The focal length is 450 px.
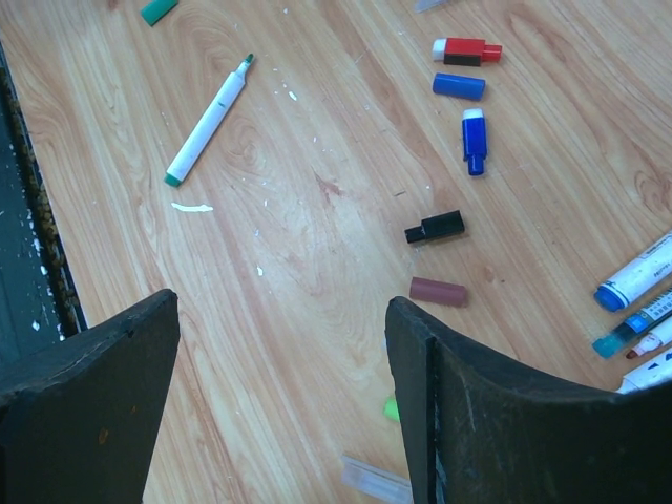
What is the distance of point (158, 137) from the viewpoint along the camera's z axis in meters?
0.33

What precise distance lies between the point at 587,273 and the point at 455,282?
0.07 meters

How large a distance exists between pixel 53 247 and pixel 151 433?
28.7 cm

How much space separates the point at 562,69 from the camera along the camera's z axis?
28.1 cm

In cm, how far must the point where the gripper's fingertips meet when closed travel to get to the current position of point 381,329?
13.7

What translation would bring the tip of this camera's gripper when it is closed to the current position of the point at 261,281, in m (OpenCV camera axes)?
(-0.031, 0.003, 0.146)

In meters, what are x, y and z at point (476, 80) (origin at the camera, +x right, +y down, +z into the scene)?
(0.085, -0.104, 0.280)

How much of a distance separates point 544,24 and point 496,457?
298mm

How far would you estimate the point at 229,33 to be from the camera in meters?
0.34

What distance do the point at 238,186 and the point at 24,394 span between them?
0.842ft

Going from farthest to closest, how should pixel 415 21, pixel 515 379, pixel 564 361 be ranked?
1. pixel 415 21
2. pixel 564 361
3. pixel 515 379

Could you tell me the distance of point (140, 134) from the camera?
1.103 feet

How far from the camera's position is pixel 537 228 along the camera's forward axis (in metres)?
0.27

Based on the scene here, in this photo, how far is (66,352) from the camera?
9.0 cm

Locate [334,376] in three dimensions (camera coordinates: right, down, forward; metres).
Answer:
(-0.001, 0.076, 0.275)

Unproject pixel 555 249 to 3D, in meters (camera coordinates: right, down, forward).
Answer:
(0.123, -0.002, 0.264)

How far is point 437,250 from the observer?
276 mm

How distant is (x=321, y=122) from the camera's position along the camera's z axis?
12.07 inches

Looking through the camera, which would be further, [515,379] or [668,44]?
[668,44]

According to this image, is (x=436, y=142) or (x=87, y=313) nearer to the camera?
(x=436, y=142)

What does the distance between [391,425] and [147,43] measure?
1.108 feet

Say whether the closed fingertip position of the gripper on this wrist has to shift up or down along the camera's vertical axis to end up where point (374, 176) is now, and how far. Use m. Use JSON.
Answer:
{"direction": "up", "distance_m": 0.065}

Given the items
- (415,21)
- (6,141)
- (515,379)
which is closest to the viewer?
(515,379)

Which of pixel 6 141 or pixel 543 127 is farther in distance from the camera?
pixel 6 141

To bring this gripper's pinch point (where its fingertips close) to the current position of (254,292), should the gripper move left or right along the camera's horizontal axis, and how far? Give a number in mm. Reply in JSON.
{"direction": "left", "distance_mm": 36}

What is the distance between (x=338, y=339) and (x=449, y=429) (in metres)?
0.19

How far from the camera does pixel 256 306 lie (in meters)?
0.29
